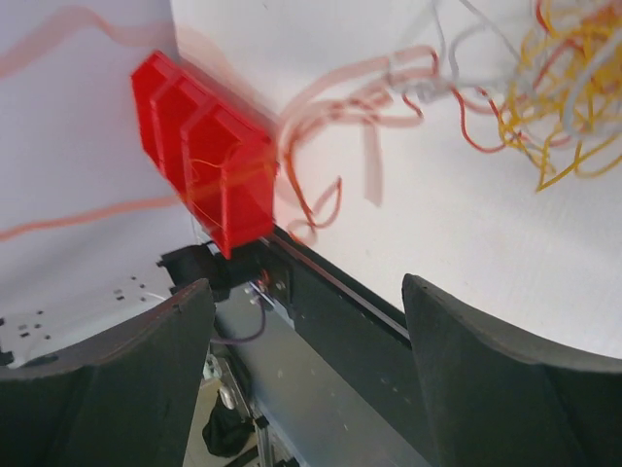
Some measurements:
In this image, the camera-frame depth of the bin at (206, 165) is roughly 55.7 cm.
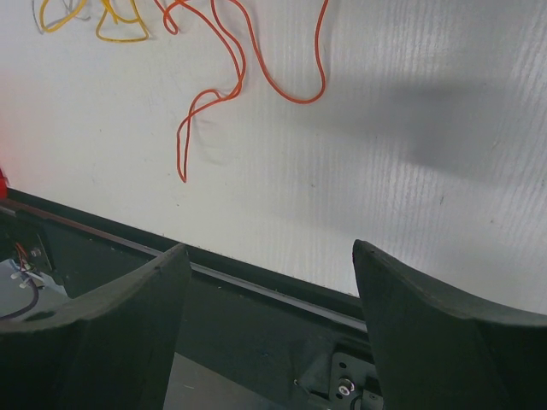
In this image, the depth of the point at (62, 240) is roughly 42.9 cm.
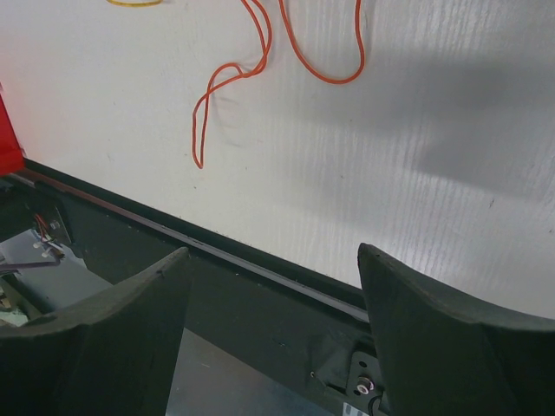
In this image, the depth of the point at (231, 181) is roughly 26.0 cm.
